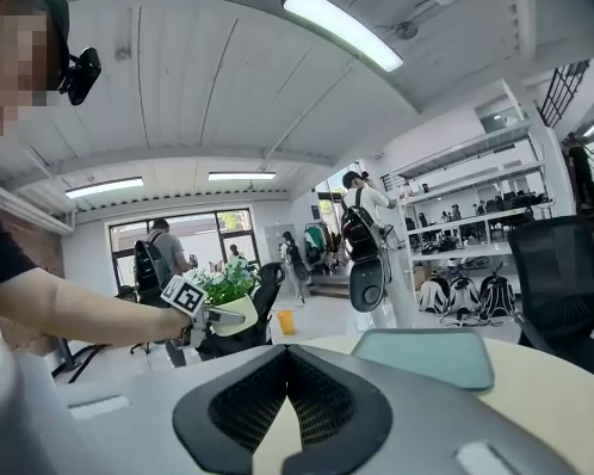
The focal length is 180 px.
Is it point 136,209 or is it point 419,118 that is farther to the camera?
point 136,209

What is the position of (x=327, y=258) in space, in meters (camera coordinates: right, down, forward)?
(0.880, 0.593, 5.112)

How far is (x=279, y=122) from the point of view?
2.332 metres

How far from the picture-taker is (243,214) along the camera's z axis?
4757 mm

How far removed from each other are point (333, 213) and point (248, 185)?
270.8 cm

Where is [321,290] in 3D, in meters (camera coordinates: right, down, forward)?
(0.561, 1.194, 3.928)

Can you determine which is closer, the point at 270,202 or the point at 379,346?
the point at 379,346

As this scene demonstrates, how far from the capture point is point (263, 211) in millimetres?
4742

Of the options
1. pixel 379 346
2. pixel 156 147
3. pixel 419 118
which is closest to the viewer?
pixel 379 346

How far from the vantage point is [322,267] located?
198.74 inches

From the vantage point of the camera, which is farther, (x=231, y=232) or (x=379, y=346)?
(x=231, y=232)

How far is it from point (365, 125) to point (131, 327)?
3.554 m

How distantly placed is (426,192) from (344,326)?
7.204ft

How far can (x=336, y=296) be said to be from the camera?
3456 millimetres

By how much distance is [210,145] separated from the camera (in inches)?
93.07

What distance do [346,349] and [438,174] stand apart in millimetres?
8170

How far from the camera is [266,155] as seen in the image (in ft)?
9.213

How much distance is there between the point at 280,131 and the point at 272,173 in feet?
2.591

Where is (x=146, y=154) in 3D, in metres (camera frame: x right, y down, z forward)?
(-1.973, -1.156, 1.860)

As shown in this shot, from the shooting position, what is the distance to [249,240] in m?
4.735

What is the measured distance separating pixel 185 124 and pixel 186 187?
1.920 meters

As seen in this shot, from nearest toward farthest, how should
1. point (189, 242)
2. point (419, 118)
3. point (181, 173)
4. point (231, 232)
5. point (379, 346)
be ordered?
point (379, 346)
point (419, 118)
point (181, 173)
point (189, 242)
point (231, 232)

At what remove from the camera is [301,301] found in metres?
3.686
